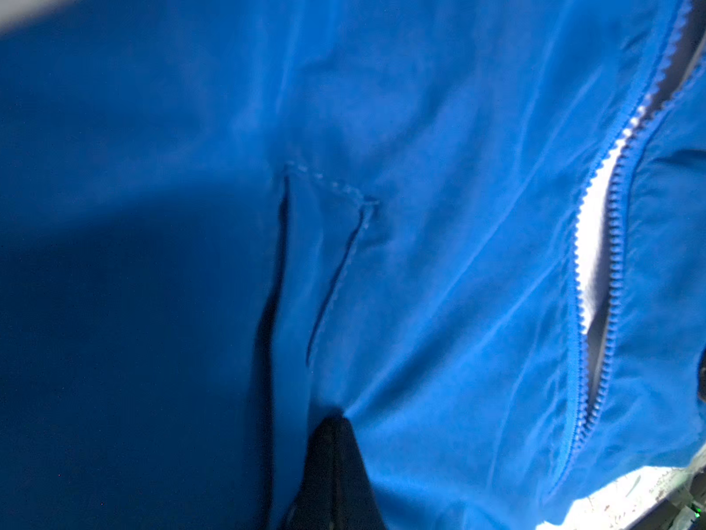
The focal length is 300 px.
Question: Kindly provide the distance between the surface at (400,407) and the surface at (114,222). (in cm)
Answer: About 9.6 cm apart.

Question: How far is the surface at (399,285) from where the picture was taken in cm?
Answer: I'd say 8.8 cm.

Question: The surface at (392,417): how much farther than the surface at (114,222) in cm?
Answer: by 4.5 cm

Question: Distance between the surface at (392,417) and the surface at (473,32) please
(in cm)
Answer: It comes to 10.6 cm.

